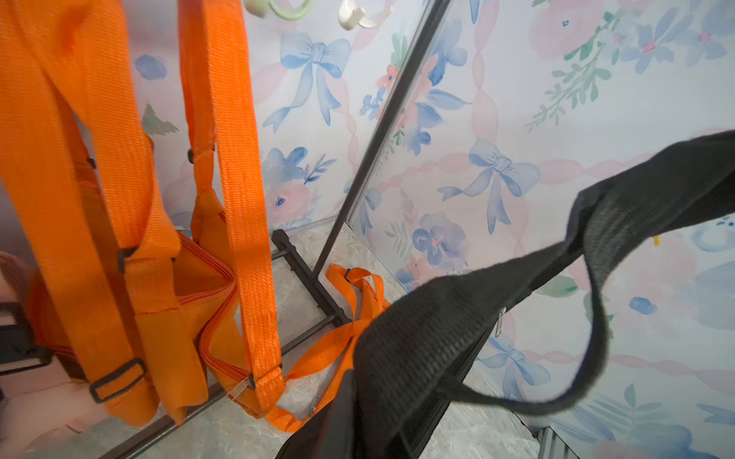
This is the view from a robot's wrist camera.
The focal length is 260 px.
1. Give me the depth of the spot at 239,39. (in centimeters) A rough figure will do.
15 cm
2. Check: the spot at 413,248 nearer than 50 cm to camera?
No
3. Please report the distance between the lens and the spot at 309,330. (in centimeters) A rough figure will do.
50 cm
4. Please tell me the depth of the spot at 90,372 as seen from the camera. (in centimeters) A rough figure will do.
19 cm
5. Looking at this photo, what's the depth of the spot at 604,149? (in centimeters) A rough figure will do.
42 cm
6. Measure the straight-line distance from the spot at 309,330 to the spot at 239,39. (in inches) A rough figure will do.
18 in
